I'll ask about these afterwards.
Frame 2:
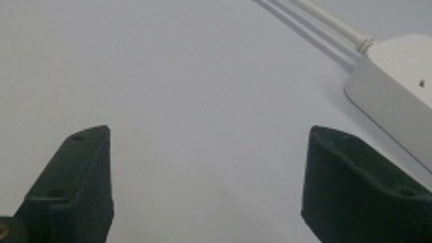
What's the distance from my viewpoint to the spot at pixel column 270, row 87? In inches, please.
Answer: About 10.5 in.
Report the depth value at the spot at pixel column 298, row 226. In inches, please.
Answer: Its depth is about 7.7 in.
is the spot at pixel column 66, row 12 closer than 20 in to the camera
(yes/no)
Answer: yes
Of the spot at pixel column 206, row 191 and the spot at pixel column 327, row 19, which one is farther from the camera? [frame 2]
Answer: the spot at pixel column 327, row 19
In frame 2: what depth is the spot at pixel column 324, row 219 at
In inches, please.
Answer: I'd estimate 3.7 in.
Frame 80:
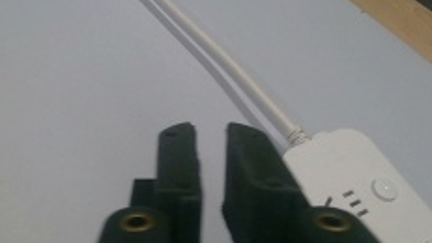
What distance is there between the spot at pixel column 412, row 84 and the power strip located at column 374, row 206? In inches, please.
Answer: Close to 6.2 in.
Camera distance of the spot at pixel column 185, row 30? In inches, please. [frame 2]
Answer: It's 11.5 in away.
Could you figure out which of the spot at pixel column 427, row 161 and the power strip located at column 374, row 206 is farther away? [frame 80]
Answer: My answer is the spot at pixel column 427, row 161.
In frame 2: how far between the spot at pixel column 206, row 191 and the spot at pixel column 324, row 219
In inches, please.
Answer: About 4.3 in apart.
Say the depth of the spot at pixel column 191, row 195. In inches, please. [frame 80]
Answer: Roughly 3.0 in from the viewpoint.
